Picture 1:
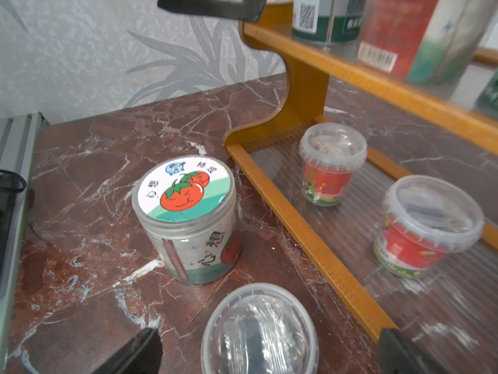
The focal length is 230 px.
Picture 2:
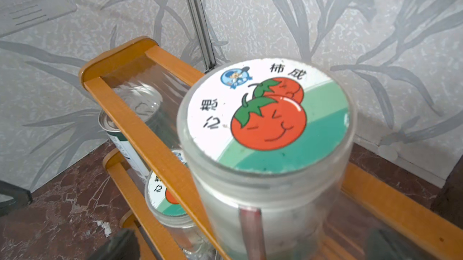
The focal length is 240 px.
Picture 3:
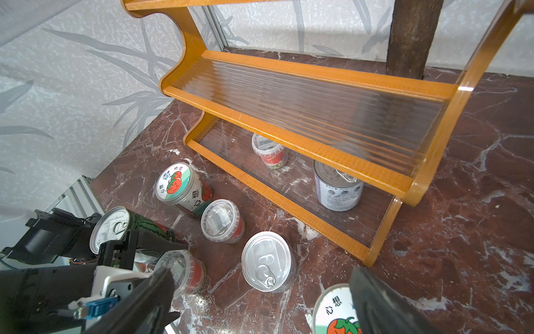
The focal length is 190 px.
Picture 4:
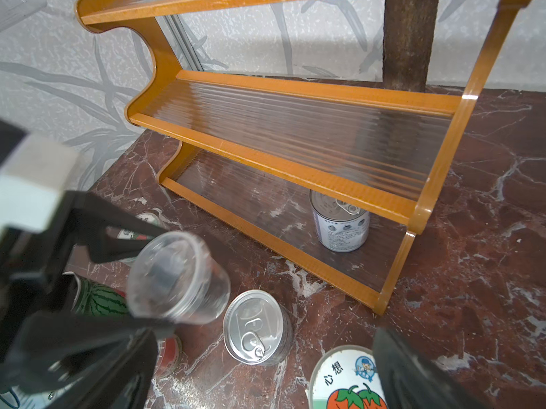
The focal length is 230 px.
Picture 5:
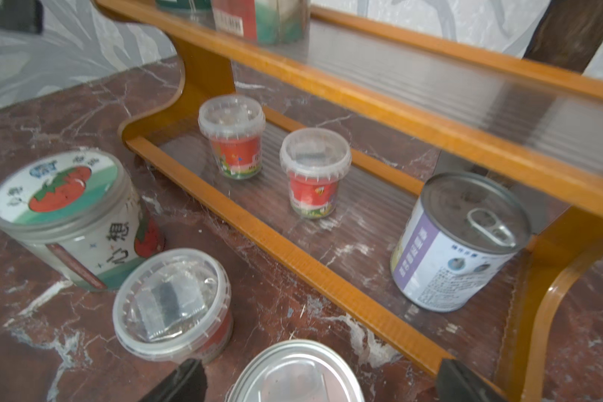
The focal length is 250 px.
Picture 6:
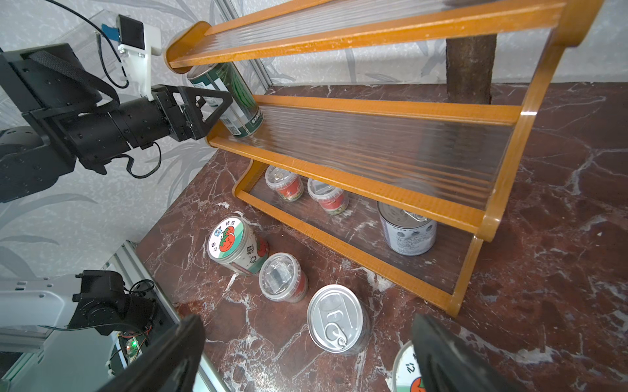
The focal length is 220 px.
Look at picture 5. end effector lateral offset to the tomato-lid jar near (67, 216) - 6.9in to the left
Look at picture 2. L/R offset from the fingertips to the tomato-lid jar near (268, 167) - 0.2in to the right
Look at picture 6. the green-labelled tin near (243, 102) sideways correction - 4.6in to the left
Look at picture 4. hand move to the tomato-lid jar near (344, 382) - 2.7in to the right, 5.1in down, 2.1in forward
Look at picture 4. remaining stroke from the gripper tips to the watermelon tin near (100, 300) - 6.8in
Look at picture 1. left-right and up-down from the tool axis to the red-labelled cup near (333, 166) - 2.4in to the right, 0.8in up
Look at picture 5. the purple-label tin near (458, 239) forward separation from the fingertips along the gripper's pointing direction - 3.1in
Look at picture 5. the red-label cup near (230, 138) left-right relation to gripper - left
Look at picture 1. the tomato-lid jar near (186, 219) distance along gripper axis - 3.3in
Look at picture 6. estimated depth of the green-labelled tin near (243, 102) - 15.3in
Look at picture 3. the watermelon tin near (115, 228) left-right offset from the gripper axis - 9.7in to the left
